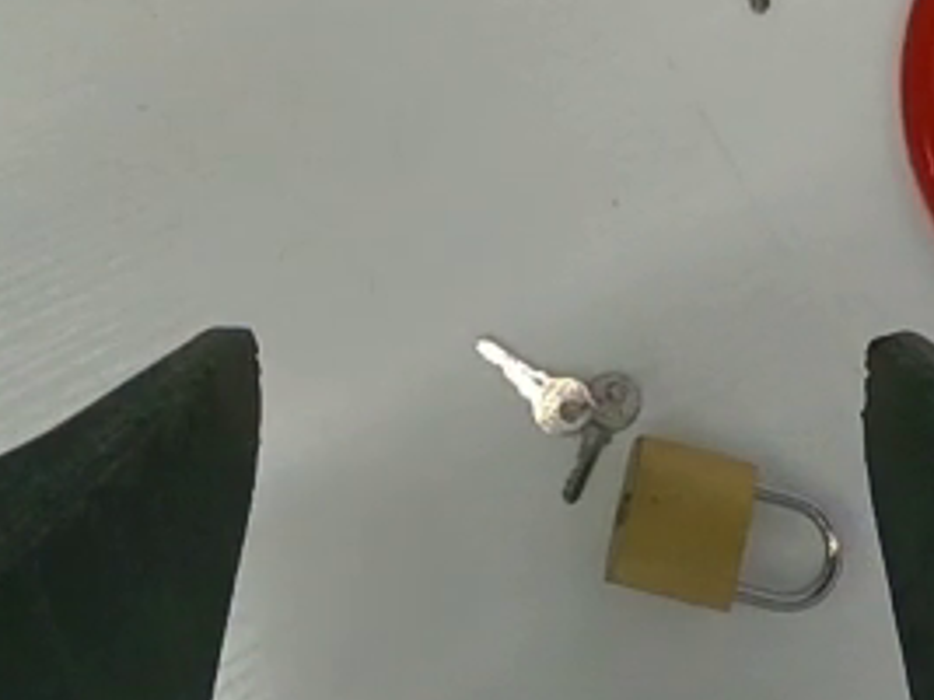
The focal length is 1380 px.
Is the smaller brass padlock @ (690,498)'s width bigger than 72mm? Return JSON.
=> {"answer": false}
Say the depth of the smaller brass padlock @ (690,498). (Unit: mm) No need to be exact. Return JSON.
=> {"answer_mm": 336}
